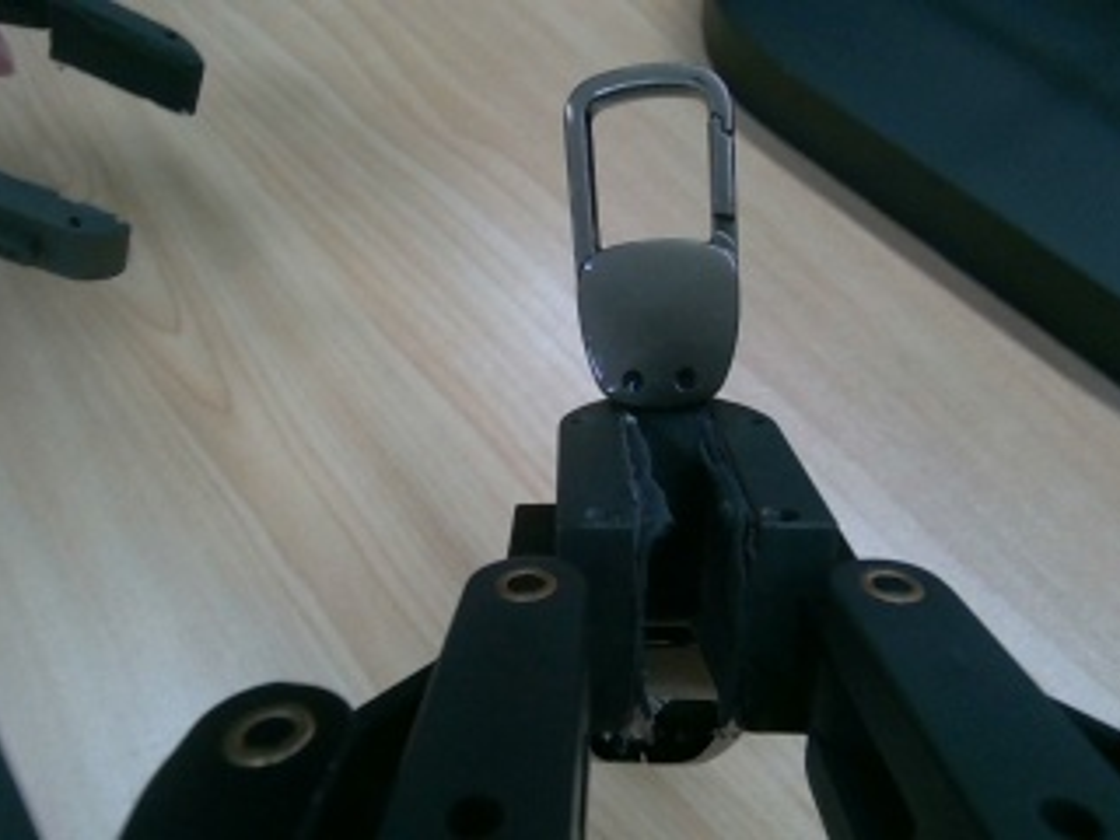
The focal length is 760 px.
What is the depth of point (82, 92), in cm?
30.9
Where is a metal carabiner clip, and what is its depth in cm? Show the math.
Location: (656, 285)
Endpoints: (647, 68), (658, 407)
Apparent span = √((658 - 647)² + (407 - 68)²) = 339 px
Real span ≈ 3.6 cm
Distance = focal length × real span / apparent span = 760 × 3.6 / 339 = 8.1 cm
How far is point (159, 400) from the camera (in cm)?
24.6
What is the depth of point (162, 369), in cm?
25.1
